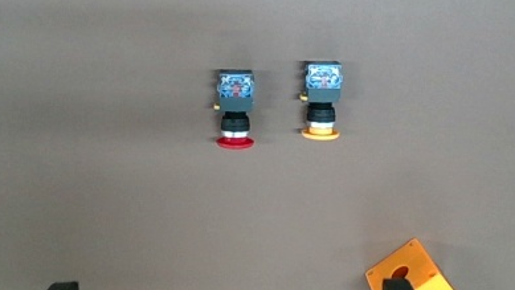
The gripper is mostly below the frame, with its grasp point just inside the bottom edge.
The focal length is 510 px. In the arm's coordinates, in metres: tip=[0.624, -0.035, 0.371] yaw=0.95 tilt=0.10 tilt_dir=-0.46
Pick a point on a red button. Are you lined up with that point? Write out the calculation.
Red button: at (234, 109)
Spot straight below the gripper: (245, 88)
Offset right in the picture ≈ -0.010 m
Offset up in the picture ≈ -0.021 m
Picture right, in the arm's axes = (cos(yaw), sin(yaw)) = (cos(0.95), sin(0.95)) = (0.582, 0.813)
Picture up, in the arm's axes = (-sin(yaw), cos(yaw)) = (-0.813, 0.582)
Move = offset right × picture right + offset up × picture up = -0.010 × (0.582, 0.813) + (-0.021) × (-0.813, 0.582) = (0.011, -0.020) m
New position = tip + move = (0.624, -0.035) + (0.011, -0.020) = (0.635, -0.055) m
Length of the move = √(0.011² + (-0.020)²) = 0.023 m
Lined up (within 0.02 m)? 0.023 ≥ 0.02, so no
